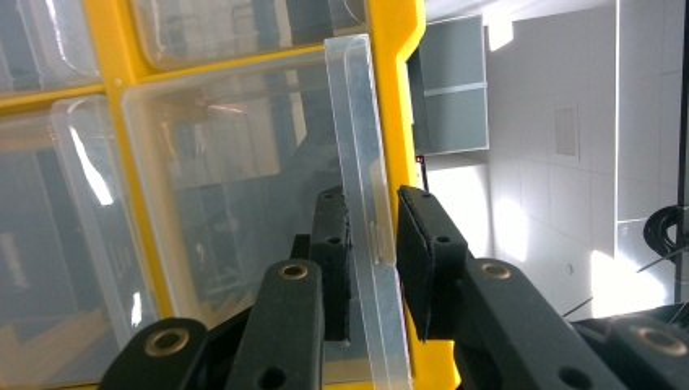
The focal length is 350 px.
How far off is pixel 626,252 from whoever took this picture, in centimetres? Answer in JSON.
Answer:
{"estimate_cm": 175.5}
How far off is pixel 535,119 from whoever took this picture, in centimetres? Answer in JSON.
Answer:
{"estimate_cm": 234.7}
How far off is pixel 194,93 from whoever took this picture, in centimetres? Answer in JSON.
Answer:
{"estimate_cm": 10.0}
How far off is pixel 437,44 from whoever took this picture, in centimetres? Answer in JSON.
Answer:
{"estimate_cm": 176.1}
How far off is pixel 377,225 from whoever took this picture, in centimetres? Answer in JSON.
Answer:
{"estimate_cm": 8.9}
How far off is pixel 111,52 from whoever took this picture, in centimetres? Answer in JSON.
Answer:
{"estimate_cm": 12.1}
